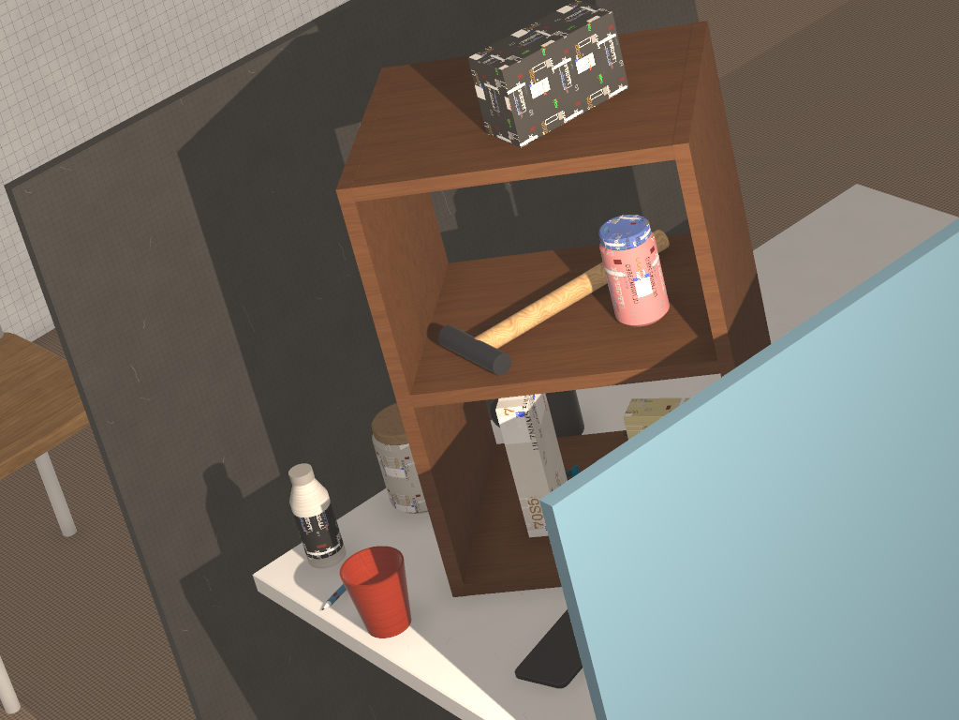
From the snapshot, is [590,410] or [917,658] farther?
[590,410]

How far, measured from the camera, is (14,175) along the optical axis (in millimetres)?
5748

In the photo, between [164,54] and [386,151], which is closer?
[386,151]

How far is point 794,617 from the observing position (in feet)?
9.399

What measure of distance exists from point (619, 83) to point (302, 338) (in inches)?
34.10

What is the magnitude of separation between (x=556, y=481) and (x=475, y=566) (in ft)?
0.477

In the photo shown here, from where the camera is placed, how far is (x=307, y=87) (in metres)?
3.550

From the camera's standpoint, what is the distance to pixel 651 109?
9.540ft

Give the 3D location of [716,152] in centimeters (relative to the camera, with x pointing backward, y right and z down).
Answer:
(-301.9, 27.2, -23.7)

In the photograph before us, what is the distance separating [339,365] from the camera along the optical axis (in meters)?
3.723

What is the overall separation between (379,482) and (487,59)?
1089 mm

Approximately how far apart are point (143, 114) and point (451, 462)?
63.1 centimetres

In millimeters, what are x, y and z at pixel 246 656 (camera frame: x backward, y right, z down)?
(-3772, -332, 423)

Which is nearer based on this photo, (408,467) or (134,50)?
(408,467)

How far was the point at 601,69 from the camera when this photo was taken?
9.620ft

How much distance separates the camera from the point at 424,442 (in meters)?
3.090

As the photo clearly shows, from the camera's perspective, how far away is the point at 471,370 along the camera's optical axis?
3.066 meters

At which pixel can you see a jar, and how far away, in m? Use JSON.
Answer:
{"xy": [633, 270], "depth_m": 3.018}
